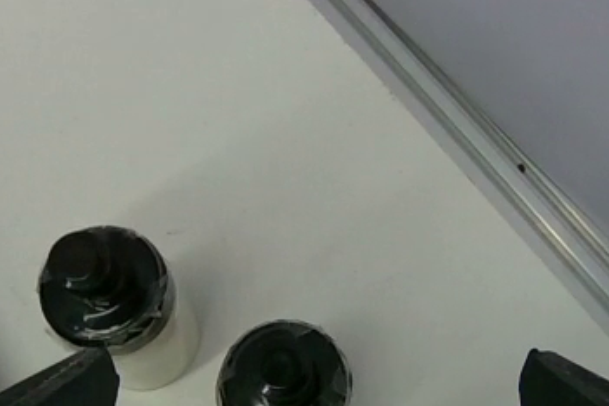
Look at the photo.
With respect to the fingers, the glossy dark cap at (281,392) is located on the left.
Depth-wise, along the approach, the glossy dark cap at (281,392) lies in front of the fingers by 2 in.
